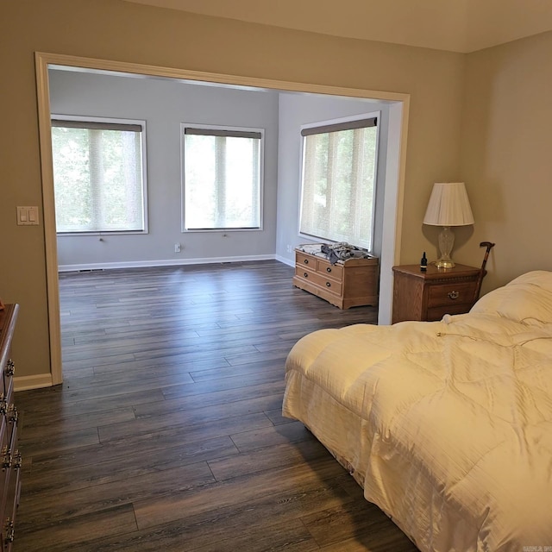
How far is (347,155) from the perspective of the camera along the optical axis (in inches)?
259

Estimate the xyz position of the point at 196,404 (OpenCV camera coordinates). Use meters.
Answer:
(-0.52, 0.83, 3.29)

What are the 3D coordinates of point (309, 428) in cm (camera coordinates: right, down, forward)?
(18, 82, 273)

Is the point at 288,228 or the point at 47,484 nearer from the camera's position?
the point at 47,484

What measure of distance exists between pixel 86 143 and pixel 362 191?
412 cm

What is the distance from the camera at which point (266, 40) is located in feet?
12.2

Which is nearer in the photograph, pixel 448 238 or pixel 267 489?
pixel 267 489

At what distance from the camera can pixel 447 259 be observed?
14.7ft

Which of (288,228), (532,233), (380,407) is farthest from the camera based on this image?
(288,228)

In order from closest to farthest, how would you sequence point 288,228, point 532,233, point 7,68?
point 7,68
point 532,233
point 288,228

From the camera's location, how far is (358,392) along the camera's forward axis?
7.47ft

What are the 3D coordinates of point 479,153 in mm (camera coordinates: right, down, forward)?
(1758, -1056, 4414)

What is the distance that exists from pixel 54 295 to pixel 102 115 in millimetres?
4821

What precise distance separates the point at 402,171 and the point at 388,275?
929mm

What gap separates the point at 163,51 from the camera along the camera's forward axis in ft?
11.3

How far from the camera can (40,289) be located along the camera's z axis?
3414 mm

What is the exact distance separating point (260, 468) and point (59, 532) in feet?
3.12

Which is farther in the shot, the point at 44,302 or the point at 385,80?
the point at 385,80

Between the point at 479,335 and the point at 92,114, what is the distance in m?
6.49

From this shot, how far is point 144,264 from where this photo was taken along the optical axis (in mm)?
8102

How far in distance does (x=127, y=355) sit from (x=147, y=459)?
1.60 metres

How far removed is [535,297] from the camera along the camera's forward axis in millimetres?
3281

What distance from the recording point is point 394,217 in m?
4.50
